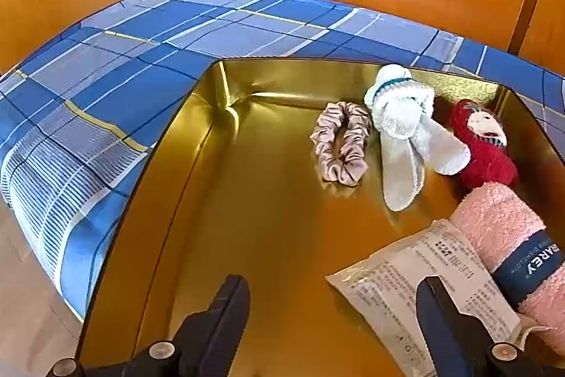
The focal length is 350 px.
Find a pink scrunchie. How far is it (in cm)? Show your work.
Position in the image: (341, 148)
Endpoints: (312, 141), (367, 145)
Apparent size = √((367 − 312)² + (145 − 141)²) = 55 px
True size ≈ 4.0 cm
Distance = focal length × true size ÷ apparent size = 350 × 4.0 ÷ 55 = 25.5 cm
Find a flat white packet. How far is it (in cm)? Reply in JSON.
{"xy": [397, 289], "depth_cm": 17.5}
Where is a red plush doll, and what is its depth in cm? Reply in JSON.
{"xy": [483, 150], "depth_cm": 24.4}
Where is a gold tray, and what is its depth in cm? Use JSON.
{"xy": [242, 224], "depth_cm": 22.2}
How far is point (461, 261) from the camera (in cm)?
18.5
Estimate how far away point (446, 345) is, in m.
0.08
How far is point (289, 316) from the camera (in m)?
0.18
